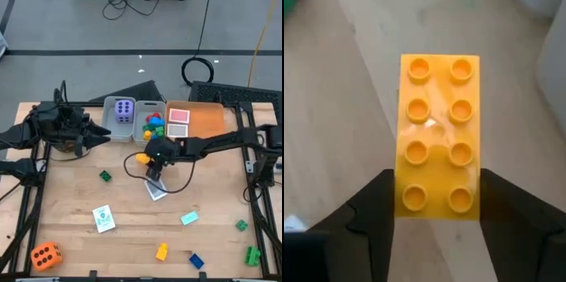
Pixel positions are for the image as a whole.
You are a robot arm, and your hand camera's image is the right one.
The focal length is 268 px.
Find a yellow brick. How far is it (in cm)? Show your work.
Location: (437, 133)
Endpoints: (437, 218), (439, 55)
Apparent size = √((439 − 437)² + (218 − 55)²) = 163 px
Real size ≈ 6.1 cm
Distance = focal length × real size / apparent size = 268 × 6.1 / 163 = 10.0 cm
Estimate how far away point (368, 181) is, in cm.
15.9
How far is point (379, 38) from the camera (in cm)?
18.6
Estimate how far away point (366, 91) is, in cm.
17.5
